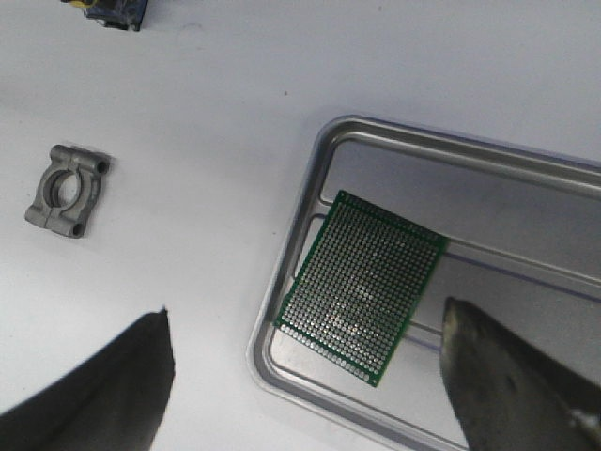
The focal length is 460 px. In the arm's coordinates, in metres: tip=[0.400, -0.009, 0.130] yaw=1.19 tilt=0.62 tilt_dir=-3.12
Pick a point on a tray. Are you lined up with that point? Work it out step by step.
Tray: at (518, 211)
Where the gripper would land if lowered straight down: (367, 325)
Gap right in the picture ≈ 0.070 m
Gap up in the picture ≈ 0.048 m
Picture right, in the arm's axes = (cos(yaw), sin(yaw)) = (cos(1.19), sin(1.19)) = (0.372, 0.928)
Picture up, in the arm's axes = (-sin(yaw), cos(yaw)) = (-0.928, 0.372)
Move = gap right × picture right + gap up × picture up = 0.070 × (0.372, 0.928) + 0.048 × (-0.928, 0.372) = (-0.019, 0.083) m
New position = tip + move = (0.400, -0.009) + (-0.019, 0.083) = (0.381, 0.074) m
Distance to move = √((-0.019)² + 0.083²) = 0.085 m
Lined up (within 0.02 m)? 0.085 ≥ 0.02, so no
